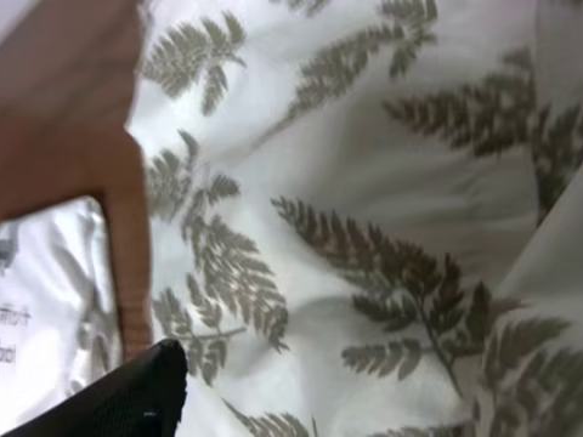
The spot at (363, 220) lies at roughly 6 inches from the camera.
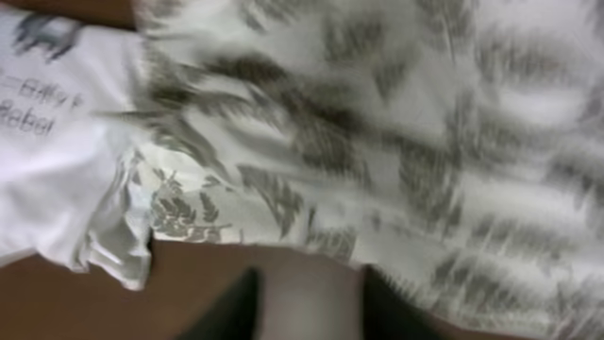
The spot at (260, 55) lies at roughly 11 inches from the camera.
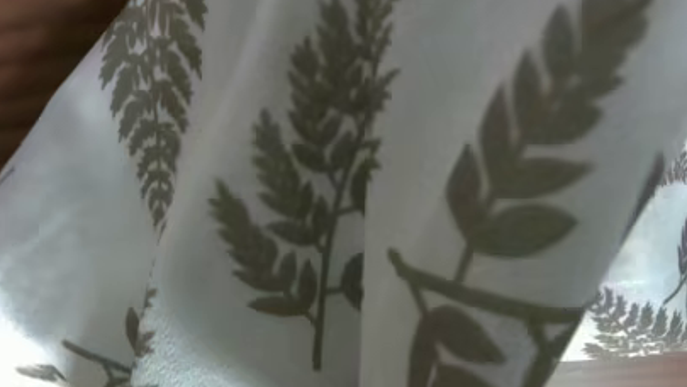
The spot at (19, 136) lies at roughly 8 inches from the camera.
